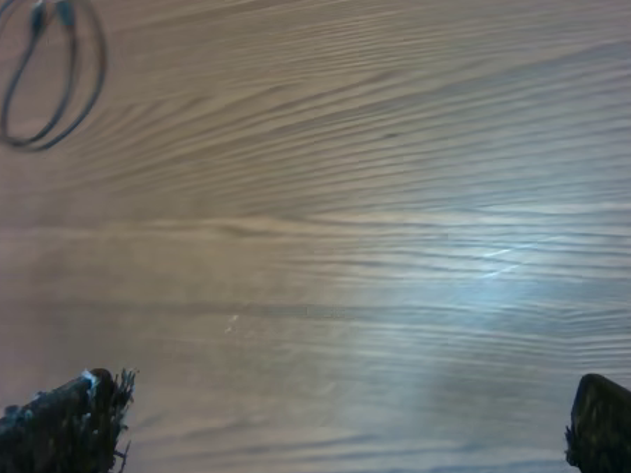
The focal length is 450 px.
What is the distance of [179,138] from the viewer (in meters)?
0.435

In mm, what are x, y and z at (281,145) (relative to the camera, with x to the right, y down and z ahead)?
(-29, -78, 393)

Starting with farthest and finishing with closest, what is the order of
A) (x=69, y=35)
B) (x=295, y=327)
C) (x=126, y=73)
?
(x=69, y=35)
(x=126, y=73)
(x=295, y=327)

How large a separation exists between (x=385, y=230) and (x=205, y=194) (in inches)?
6.63

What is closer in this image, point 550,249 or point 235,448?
point 550,249

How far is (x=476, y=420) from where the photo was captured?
0.302 m

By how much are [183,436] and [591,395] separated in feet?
1.190

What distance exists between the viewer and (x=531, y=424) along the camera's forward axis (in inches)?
11.37

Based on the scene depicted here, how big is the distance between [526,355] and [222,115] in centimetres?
32.3

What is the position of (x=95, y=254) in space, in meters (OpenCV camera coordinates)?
(-0.207, 0.017, 0.447)

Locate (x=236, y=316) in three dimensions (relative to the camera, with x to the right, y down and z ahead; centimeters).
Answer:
(-6.4, 6.5, 38.1)

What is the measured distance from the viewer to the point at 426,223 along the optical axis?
13.22 inches

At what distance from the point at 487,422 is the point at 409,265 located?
12.0cm

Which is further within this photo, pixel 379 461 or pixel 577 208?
pixel 379 461

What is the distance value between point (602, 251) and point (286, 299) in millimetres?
233

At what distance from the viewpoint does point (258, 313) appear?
37.5 centimetres

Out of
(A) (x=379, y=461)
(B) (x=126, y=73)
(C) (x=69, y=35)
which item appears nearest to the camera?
(A) (x=379, y=461)

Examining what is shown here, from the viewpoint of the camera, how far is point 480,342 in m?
0.309

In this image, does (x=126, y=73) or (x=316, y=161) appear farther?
(x=126, y=73)

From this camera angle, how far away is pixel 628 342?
275mm

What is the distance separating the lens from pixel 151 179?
0.439 metres

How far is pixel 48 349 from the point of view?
44.8cm

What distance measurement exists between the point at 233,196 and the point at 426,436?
24.6cm
